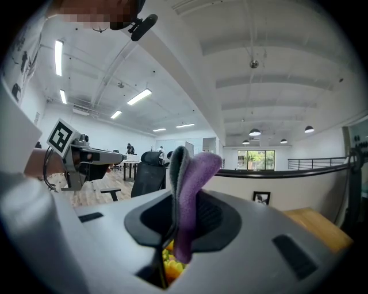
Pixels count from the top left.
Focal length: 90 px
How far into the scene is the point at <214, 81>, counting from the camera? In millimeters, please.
2456
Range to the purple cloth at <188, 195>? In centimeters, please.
7.8
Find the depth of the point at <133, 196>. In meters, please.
0.881
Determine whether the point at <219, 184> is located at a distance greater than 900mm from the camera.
no
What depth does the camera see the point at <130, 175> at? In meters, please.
3.249
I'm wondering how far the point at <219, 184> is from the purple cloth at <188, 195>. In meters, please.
0.572
